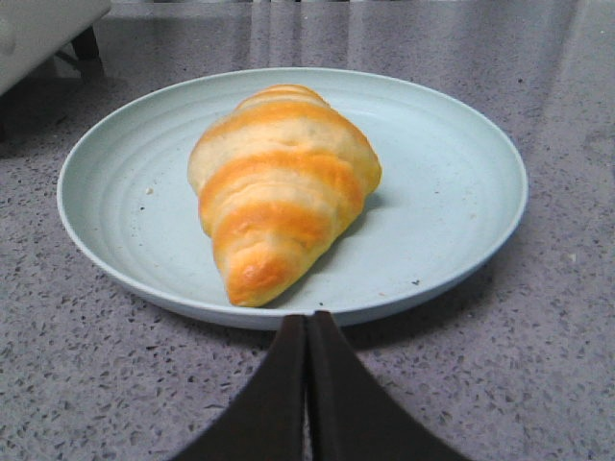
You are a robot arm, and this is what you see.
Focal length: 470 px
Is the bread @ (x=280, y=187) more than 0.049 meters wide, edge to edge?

yes

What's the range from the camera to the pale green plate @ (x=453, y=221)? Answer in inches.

8.5 inches

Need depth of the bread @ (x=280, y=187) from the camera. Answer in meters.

0.178 meters

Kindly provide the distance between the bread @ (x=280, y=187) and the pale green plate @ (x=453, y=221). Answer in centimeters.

8.6 centimeters

